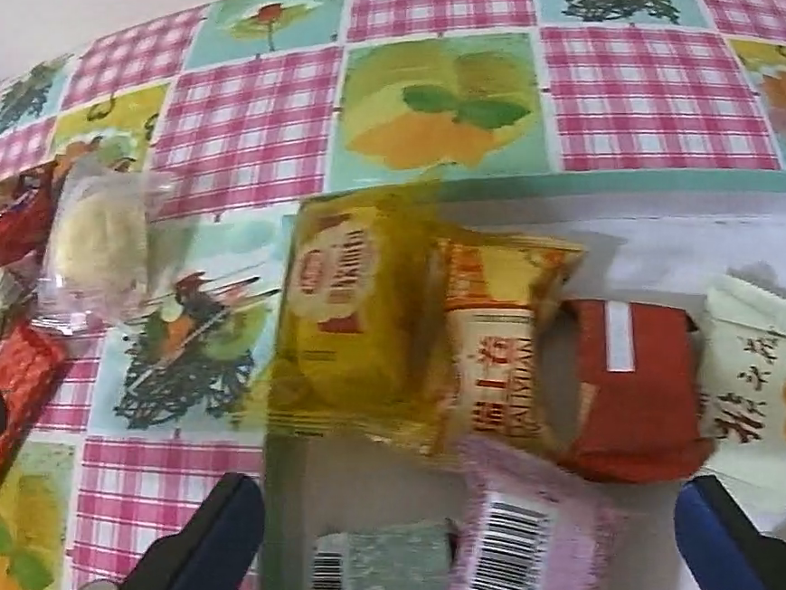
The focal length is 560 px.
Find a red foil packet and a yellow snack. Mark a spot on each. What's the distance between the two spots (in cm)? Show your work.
Red foil packet: at (29, 360), depth ~ 24.0 cm
Yellow snack: at (351, 356), depth ~ 17.2 cm
Offset in the image plane ~ 20.8 cm
Depth offset = 24.0 - 17.2 = 6.8 cm
Distance = sqrt(offset in the image plane**2 + depth offset**2) = sqrt(20.8**2 + 6.8**2) = 21.9 cm
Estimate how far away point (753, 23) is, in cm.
31.0
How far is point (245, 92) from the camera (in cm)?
31.3
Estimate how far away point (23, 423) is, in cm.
23.2
